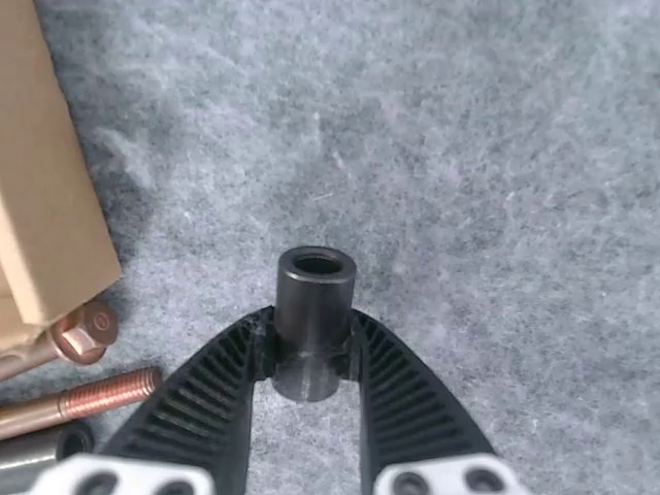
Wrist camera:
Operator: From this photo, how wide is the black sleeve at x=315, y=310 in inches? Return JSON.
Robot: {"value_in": 0.7}
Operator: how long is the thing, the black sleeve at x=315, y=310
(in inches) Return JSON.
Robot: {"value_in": 1.5}
